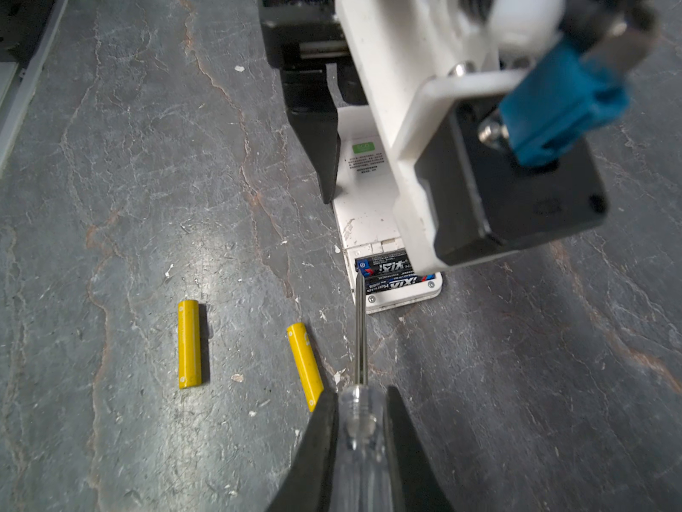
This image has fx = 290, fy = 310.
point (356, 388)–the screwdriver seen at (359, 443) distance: 0.9 inches
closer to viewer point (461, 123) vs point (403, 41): Point (461, 123)
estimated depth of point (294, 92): 4.7 inches
